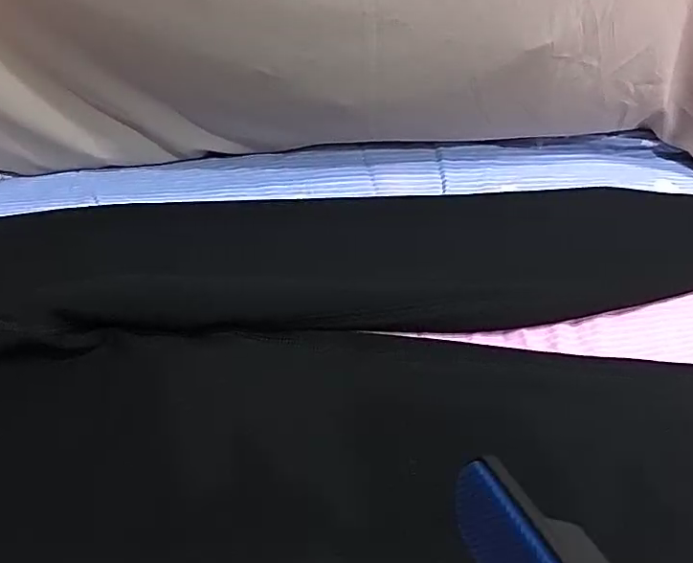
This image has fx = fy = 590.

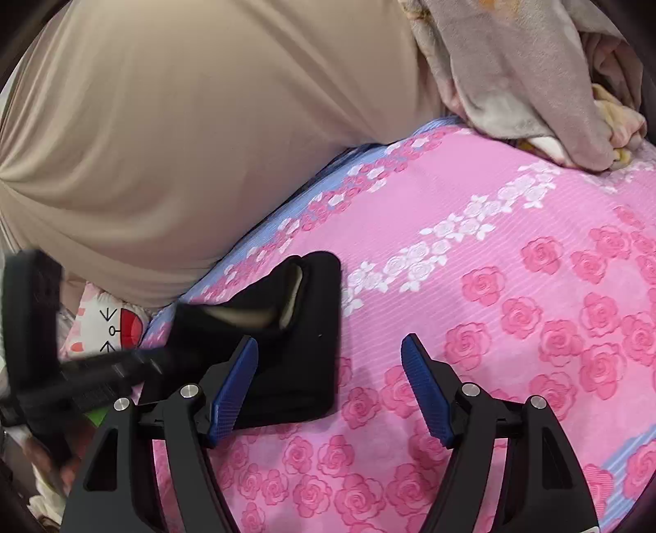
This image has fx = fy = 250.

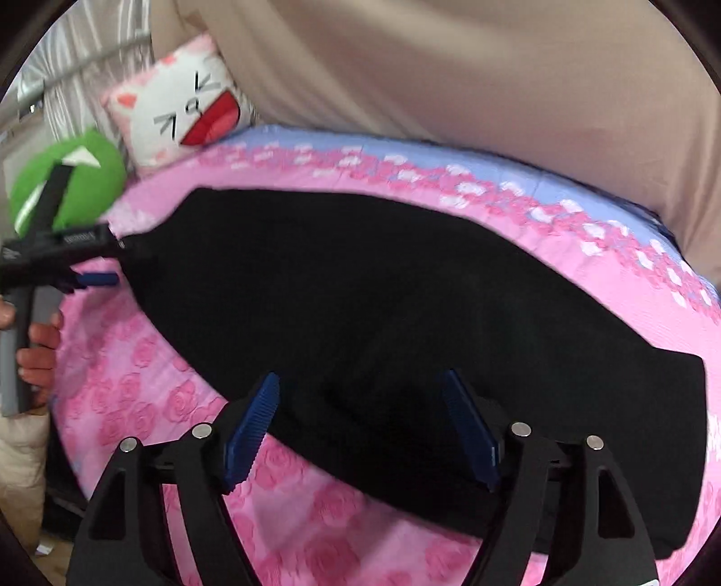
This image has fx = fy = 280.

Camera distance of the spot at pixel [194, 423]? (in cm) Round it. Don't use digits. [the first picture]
Twenty-eight centimetres.
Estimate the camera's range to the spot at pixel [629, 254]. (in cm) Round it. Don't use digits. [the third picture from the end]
Forty-four centimetres.
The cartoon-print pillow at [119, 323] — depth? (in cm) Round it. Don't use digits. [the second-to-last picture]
Seventy-five centimetres.
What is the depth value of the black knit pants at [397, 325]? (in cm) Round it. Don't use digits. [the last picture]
Twenty-one centimetres.
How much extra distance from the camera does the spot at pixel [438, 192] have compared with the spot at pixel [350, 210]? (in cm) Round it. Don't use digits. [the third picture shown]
Seven centimetres.
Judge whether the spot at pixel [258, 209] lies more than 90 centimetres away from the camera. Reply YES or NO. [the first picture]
NO.
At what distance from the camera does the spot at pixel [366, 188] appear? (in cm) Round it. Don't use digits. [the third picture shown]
Thirty-eight centimetres.
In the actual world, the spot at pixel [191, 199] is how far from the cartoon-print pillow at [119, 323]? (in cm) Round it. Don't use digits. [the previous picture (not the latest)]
Sixty-nine centimetres.
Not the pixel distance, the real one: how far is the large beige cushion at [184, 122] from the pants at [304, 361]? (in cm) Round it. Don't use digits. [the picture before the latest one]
Fifty centimetres.
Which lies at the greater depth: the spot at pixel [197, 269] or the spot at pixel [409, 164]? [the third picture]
The spot at pixel [409, 164].
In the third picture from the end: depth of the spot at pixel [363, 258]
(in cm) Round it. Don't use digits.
Forty centimetres.
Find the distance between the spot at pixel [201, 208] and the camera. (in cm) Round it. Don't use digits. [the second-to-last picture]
Fifty-two centimetres.
